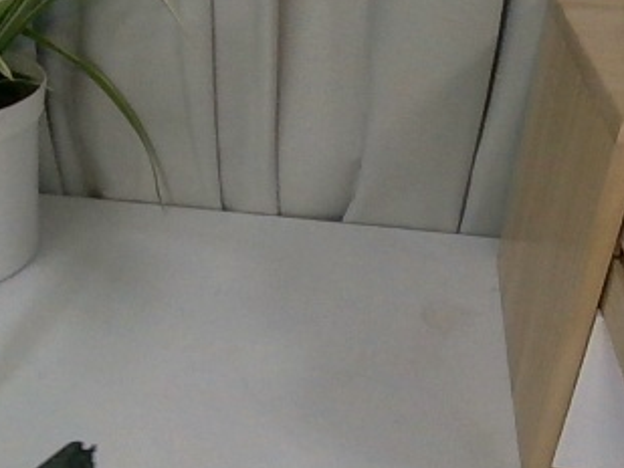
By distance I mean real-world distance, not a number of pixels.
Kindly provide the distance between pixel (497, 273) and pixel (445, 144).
That's roughly 4.3 inches.

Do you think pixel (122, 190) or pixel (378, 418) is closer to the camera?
Pixel (378, 418), it seems.

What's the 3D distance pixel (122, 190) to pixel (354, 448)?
It's about 14.3 inches.

